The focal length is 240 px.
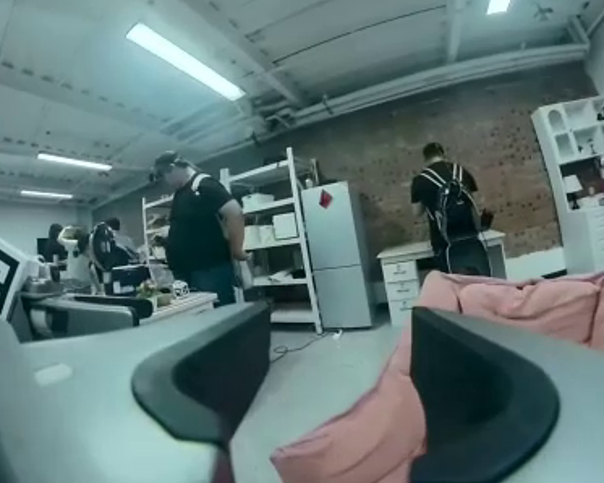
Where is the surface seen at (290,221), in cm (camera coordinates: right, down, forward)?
(-12.3, -21.3, 262.0)

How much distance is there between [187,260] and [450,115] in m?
2.96

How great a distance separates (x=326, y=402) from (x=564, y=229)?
2797mm

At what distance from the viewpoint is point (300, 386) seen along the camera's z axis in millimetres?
1738

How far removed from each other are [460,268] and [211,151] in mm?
3877

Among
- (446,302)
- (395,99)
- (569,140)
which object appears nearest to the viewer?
(446,302)

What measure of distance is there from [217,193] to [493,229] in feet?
8.89

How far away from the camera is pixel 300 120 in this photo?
289.9 centimetres

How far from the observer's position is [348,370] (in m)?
1.82

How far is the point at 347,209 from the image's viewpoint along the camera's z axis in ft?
7.67

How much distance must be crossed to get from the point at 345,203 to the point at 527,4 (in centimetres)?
281.1

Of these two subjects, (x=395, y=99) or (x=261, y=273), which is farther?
(x=261, y=273)

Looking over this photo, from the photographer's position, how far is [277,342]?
252.4cm

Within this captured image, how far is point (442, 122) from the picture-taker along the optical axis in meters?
2.27

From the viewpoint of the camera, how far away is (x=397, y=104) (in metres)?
2.48

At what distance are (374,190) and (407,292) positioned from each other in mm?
1254

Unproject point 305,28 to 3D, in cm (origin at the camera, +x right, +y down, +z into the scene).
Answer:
(-4.2, -189.6, 167.9)

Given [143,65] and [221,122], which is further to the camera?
[221,122]

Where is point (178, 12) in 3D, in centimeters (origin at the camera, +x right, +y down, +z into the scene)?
(-97.5, -154.9, 120.3)

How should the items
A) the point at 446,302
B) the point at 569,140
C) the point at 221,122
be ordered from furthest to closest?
the point at 221,122
the point at 569,140
the point at 446,302

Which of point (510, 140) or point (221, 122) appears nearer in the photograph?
point (510, 140)

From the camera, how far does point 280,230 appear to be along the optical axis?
2.69 m

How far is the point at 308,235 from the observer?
2.55 meters
